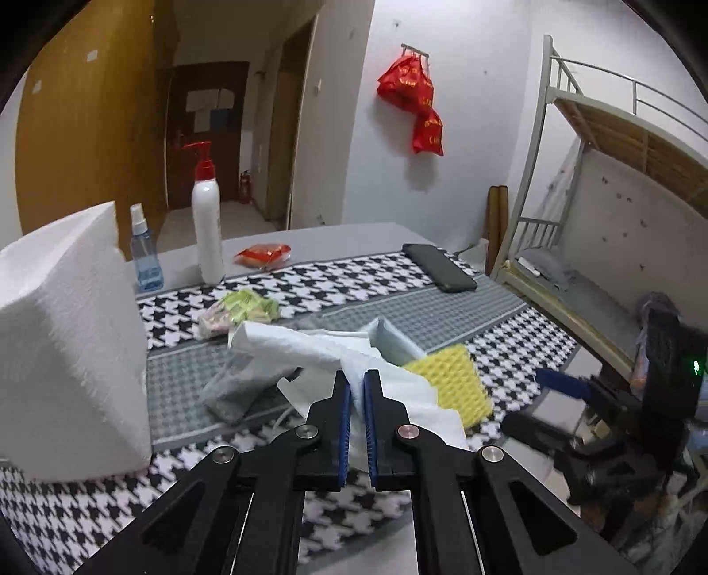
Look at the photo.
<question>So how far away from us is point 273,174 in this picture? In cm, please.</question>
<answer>249.5cm</answer>
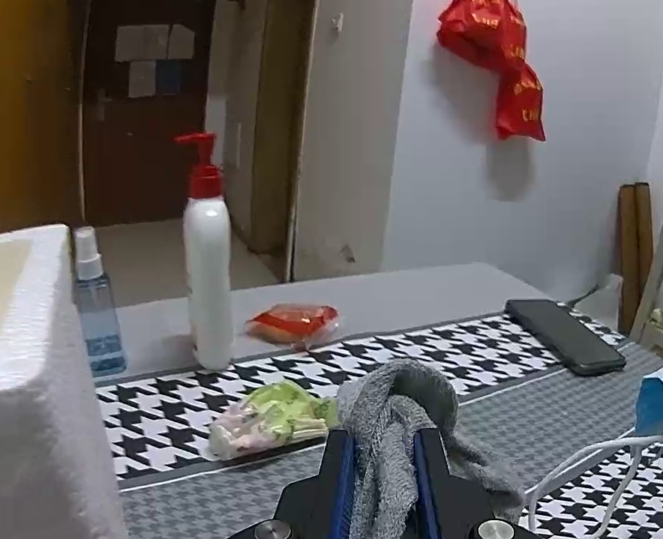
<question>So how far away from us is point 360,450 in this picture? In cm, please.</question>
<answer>11.0cm</answer>
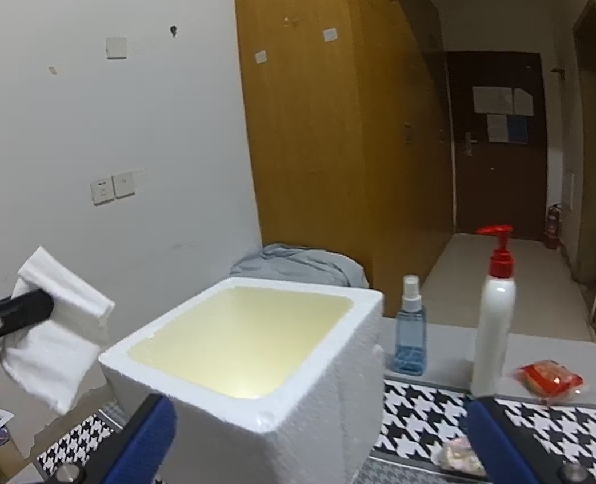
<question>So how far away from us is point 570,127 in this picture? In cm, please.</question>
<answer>230.6cm</answer>
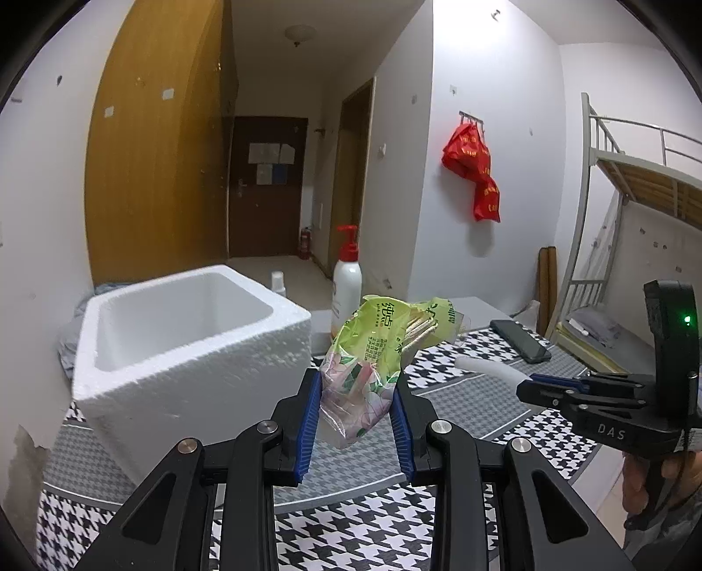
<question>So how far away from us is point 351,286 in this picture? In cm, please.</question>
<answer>38.9cm</answer>
